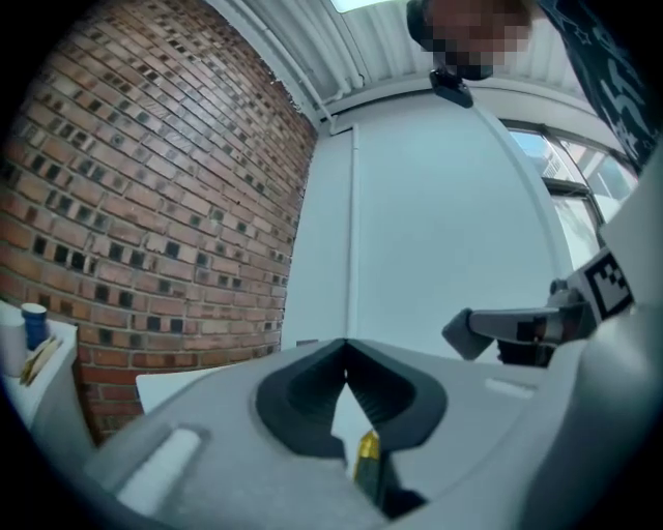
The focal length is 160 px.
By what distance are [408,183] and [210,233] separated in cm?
88.0

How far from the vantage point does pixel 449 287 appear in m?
0.499

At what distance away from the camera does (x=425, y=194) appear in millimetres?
628

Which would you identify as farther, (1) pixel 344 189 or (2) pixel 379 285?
(1) pixel 344 189

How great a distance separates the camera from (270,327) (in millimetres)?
697

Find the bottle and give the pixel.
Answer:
(368, 453)

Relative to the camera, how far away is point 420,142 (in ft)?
2.324

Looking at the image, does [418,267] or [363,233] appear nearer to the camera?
[418,267]

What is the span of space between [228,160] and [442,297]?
100.3 centimetres

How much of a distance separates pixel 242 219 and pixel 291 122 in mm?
817

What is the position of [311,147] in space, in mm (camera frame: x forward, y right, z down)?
(1037, -199, -889)

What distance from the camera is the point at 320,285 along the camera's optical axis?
2.377 feet

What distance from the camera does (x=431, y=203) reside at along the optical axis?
60.6cm

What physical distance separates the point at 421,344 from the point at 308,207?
0.902 meters

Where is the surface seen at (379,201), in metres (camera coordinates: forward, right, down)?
(0.718, 0.208, -0.298)

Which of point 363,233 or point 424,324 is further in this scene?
point 363,233

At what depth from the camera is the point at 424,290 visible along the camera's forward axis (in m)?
0.536

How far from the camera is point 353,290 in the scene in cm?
63.1
